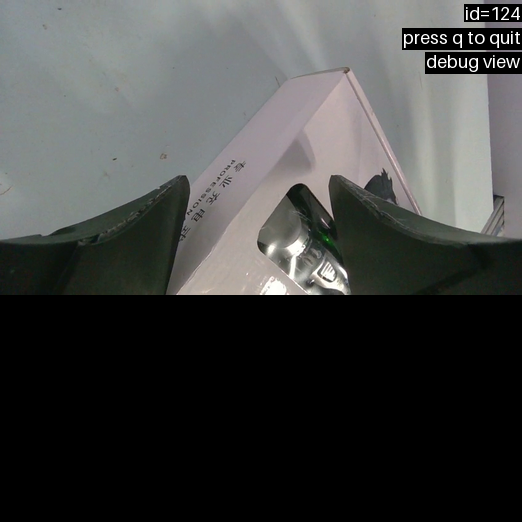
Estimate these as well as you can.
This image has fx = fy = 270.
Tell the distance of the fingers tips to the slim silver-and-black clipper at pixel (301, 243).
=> 1.6 inches in a straight line.
